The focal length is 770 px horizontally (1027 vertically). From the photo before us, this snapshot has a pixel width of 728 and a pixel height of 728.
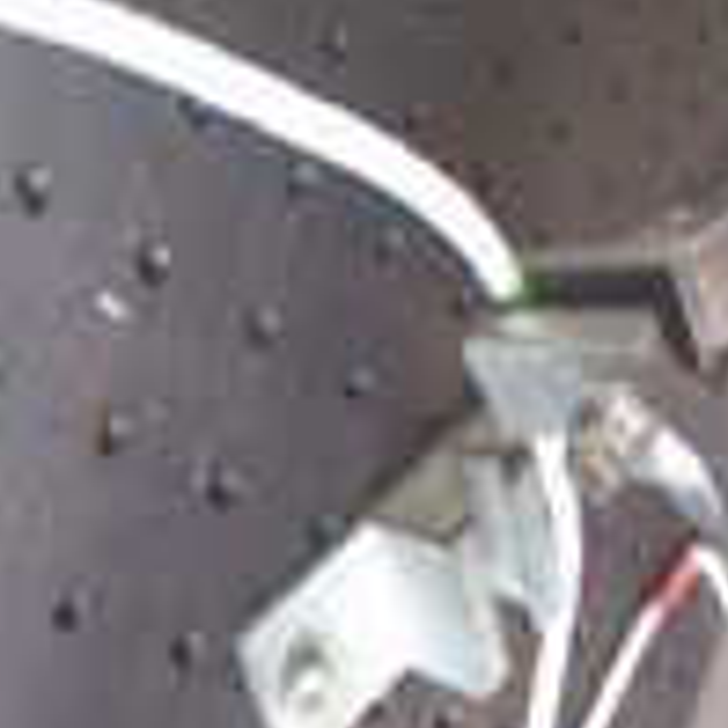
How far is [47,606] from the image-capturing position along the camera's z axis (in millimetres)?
124

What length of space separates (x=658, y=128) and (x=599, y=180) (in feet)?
0.122

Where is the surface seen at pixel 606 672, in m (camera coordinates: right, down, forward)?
(0.076, 0.072, 0.226)

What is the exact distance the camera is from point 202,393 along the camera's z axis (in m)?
0.142

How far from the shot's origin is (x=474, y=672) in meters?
0.153

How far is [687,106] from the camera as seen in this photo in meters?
0.255

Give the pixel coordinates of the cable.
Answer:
(209, 69)

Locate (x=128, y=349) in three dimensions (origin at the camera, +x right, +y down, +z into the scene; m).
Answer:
(-0.042, -0.002, 0.133)

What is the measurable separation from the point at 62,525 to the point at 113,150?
50 millimetres

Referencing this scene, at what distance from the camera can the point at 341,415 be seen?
0.162m

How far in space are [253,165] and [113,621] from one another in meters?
0.070

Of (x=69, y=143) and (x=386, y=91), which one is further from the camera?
(x=386, y=91)

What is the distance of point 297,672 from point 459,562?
3.7 centimetres

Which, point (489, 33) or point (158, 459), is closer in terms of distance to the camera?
point (158, 459)

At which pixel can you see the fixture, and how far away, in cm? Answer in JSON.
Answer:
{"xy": [430, 606], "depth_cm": 15.6}

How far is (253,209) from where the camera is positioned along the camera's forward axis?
0.486 ft

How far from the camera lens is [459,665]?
15.5 cm

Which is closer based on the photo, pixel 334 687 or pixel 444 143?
pixel 334 687

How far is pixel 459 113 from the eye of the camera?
0.600 ft
